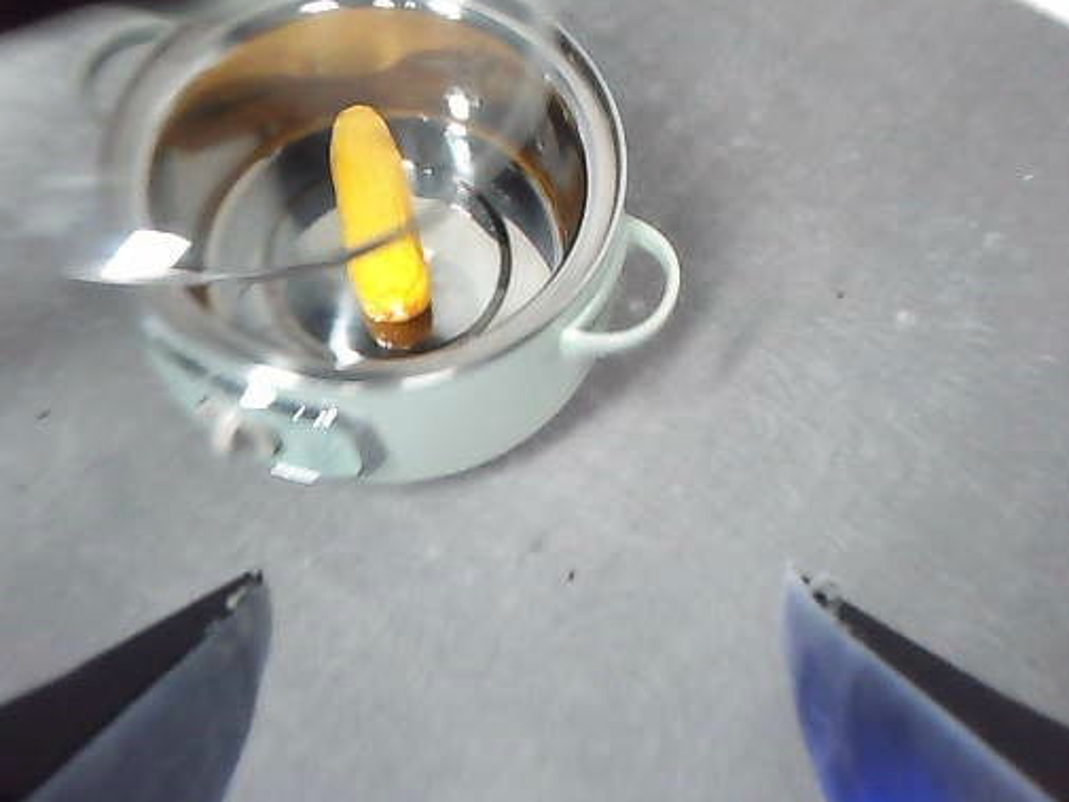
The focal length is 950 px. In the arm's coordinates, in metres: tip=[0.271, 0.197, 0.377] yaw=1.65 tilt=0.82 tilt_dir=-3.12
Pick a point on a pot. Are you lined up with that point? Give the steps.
Pot: at (479, 411)
Where the gripper would land if lowered vertically: (486, 790)
Error right in the image ~ -0.010 m
Error up in the image ~ 0.154 m
Image right, in the arm's axes = (cos(yaw), sin(yaw)) = (cos(1.65), sin(1.65)) = (-0.079, 0.997)
Image up, in the arm's axes = (-sin(yaw), cos(yaw)) = (-0.997, -0.079)
Move = error right * image right + error up * image up = -0.010 * (-0.079, 0.997) + 0.154 * (-0.997, -0.079) = (-0.153, -0.022) m
Target = tip + move = (0.271, 0.197) + (-0.153, -0.022) = (0.118, 0.175) m
Length of the move = sqrt((-0.153)**2 + (-0.022)**2) = 0.155 m
Lined up (within 0.02 m)? 0.155 >= 0.02, so no
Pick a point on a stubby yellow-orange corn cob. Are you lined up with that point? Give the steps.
Stubby yellow-orange corn cob: at (377, 223)
Where the gripper would land if lowered vertically: (486, 790)
Error right in the image ~ -0.062 m
Error up in the image ~ 0.246 m
Image right, in the arm's axes = (cos(yaw), sin(yaw)) = (cos(1.65), sin(1.65)) = (-0.079, 0.997)
Image up, in the arm's axes = (-sin(yaw), cos(yaw)) = (-0.997, -0.079)
Move = error right * image right + error up * image up = -0.062 * (-0.079, 0.997) + 0.246 * (-0.997, -0.079) = (-0.240, -0.081) m
Target = tip + move = (0.271, 0.197) + (-0.240, -0.081) = (0.031, 0.116) m
Length of the move = sqrt((-0.240)**2 + (-0.081)**2) = 0.253 m
Lined up (within 0.02 m)? 0.253 >= 0.02, so no
